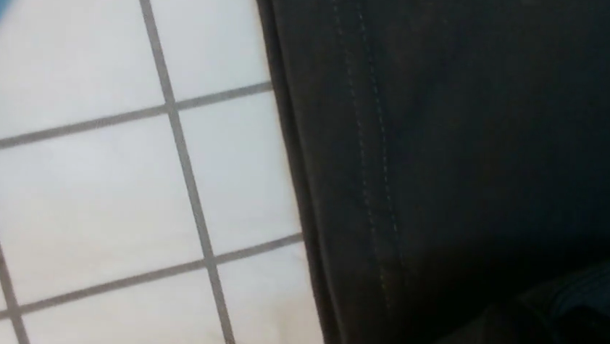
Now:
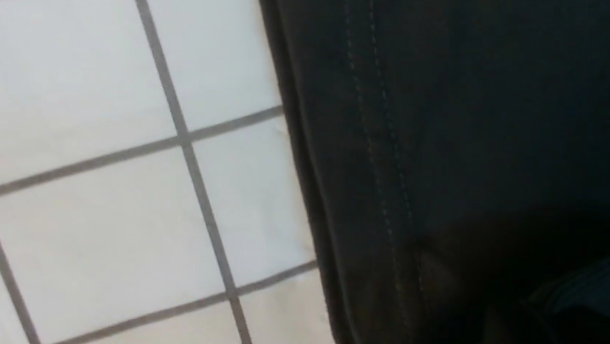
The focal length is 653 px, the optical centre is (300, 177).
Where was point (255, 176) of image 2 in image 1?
[273, 296]
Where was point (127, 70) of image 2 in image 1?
[163, 198]
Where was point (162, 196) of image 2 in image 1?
[186, 313]
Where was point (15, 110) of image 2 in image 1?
[59, 232]
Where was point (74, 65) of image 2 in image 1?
[116, 193]
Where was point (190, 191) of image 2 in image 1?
[212, 308]
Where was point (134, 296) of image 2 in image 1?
out of view
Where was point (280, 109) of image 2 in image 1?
[298, 235]
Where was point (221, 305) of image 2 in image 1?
out of view
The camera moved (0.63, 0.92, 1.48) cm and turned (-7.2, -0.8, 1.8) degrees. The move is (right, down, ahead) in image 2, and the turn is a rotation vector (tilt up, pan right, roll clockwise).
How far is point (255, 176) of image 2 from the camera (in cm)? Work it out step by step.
Same point in image 1: (273, 296)
Lens distortion: small
With the camera's turn undone = (273, 296) rotated by (7.2, 0.8, -1.8) degrees = (285, 213)
Parallax in y = 213 - 176 = 37 px
Pixels from centre = 213 - 177 = 36 px
Depth = (focal length * move down - pixels from centre * move ahead) / parallax = (653 * 0.92 - 36 * 1.48) / 37 = (600.76 - 53.28) / 37 = 547.48 / 37 = 14.8 cm
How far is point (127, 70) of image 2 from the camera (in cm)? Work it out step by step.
Same point in image 1: (163, 198)
Lens distortion: small
With the camera's turn undone = (163, 198) rotated by (7.2, 0.8, -1.8) degrees = (171, 120)
Parallax in y = 120 - 70 = 50 px
Pixels from centre = 120 - 177 = -57 px
Depth = (focal length * move down - pixels from centre * move ahead) / parallax = (653 * 0.92 - (-57) * 1.48) / 50 = (600.76 - (-84.36)) / 50 = 685.12 / 50 = 13.7 cm
